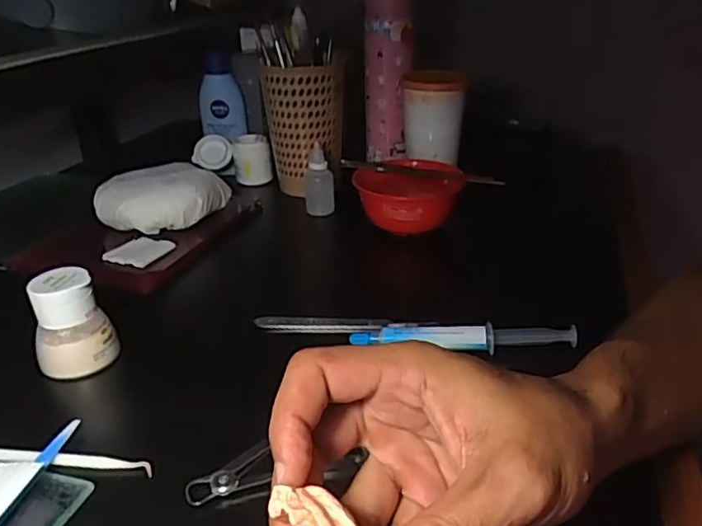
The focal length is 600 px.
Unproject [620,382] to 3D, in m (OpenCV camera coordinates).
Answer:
(0.119, 0.053, 0.254)

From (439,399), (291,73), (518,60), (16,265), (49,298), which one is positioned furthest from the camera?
(518,60)

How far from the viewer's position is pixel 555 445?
0.680ft

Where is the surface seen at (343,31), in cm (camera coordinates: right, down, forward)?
(-1.0, -35.2, 90.7)

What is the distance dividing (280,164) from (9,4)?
0.282 metres

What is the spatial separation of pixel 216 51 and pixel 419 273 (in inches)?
14.47

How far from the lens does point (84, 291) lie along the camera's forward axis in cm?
39.9

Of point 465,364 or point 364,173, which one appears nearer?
point 465,364

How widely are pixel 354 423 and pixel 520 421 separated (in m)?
0.068

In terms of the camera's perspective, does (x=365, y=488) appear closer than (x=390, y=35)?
Yes

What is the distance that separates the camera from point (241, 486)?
31.7cm

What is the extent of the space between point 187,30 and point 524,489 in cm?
59.4

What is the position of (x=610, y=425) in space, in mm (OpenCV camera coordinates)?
(107, 66, 237)

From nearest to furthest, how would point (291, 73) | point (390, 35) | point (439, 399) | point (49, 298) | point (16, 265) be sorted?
point (439, 399), point (49, 298), point (16, 265), point (291, 73), point (390, 35)

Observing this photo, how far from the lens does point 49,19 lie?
54.3 cm

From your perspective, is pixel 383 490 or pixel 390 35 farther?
pixel 390 35

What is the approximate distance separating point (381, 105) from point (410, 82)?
116 millimetres

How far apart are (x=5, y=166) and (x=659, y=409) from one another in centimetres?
74.5

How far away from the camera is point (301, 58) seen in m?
0.687

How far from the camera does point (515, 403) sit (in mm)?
219

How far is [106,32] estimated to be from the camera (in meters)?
0.586

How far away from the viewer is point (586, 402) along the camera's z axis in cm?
23.8

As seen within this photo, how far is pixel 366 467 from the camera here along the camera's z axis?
0.792 feet
